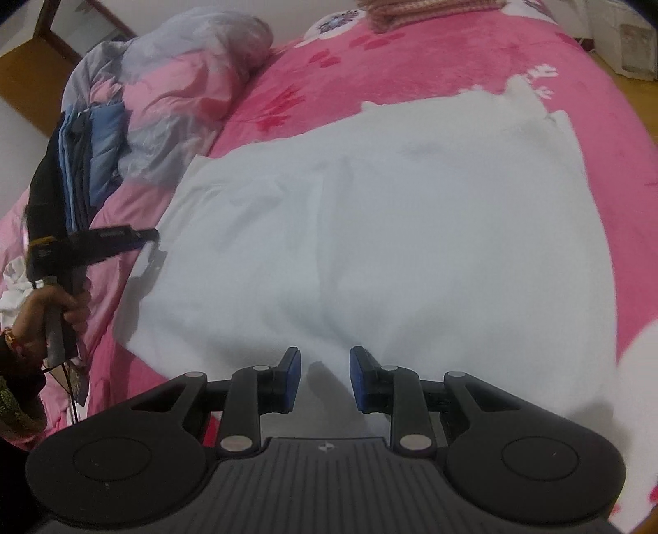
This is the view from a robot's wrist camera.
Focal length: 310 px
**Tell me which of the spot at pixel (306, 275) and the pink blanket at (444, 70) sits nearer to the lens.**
The spot at pixel (306, 275)

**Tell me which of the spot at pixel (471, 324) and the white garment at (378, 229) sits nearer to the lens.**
The spot at pixel (471, 324)

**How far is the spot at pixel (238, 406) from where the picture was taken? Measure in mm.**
72 mm

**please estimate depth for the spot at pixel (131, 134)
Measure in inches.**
16.5 in

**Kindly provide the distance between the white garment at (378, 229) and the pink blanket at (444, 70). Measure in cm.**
22.0 cm

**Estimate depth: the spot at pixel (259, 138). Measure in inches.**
15.2 in

